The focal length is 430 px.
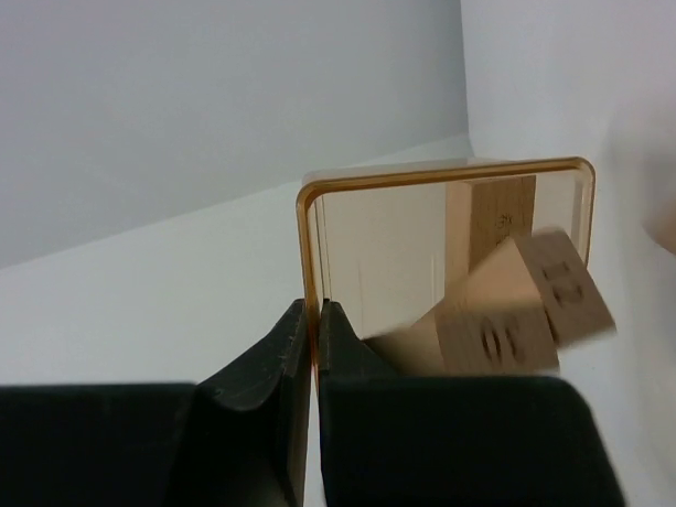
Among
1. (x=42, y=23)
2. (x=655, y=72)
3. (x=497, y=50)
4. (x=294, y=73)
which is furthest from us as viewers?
(x=294, y=73)

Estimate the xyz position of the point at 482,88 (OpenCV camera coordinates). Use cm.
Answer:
(15.5, -17.7, 46.1)

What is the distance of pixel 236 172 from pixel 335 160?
0.602 ft

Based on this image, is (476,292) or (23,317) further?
(23,317)

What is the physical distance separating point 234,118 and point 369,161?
0.899 ft

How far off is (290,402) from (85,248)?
0.90 meters

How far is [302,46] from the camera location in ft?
1.81

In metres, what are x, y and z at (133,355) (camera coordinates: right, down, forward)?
(-0.364, 0.182, 0.765)

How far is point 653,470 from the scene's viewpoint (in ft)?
0.66

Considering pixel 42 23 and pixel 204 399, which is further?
pixel 42 23

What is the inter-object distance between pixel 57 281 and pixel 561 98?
35.03 inches

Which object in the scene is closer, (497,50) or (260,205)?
(497,50)

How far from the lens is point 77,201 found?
0.78 meters

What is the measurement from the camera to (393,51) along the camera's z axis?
580mm

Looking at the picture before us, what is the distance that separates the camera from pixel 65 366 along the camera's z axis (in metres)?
0.77

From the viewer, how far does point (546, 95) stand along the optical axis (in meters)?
0.24

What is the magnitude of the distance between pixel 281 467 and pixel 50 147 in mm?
748

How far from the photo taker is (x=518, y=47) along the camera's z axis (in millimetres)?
269

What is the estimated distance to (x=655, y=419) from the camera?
18.3cm

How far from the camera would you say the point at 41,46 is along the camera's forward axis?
49.6cm

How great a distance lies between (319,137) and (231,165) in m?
0.17

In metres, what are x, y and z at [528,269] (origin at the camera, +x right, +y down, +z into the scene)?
(0.067, 0.006, 0.152)

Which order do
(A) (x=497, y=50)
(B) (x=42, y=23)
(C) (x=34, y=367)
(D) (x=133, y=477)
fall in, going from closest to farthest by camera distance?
(D) (x=133, y=477) < (A) (x=497, y=50) < (B) (x=42, y=23) < (C) (x=34, y=367)
